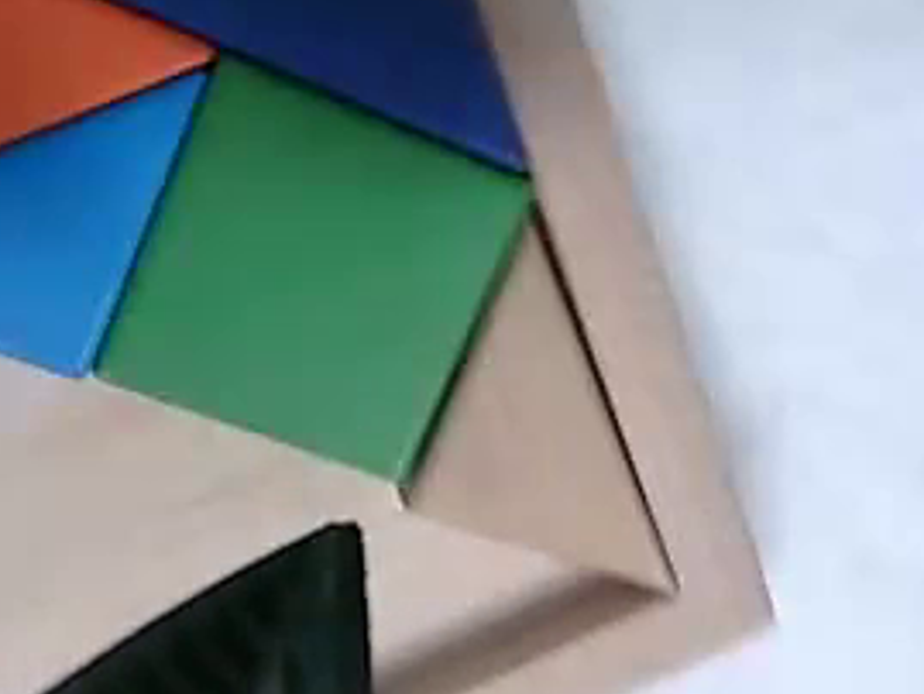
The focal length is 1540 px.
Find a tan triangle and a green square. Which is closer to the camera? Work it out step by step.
Tan triangle: at (523, 462), depth ~ 17.7 cm
Green square: at (324, 252), depth ~ 15.6 cm
Depths: 15.6 < 17.7
Closer to the camera: green square
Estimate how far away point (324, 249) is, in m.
0.156
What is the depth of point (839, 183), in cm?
17.7
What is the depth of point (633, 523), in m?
0.181
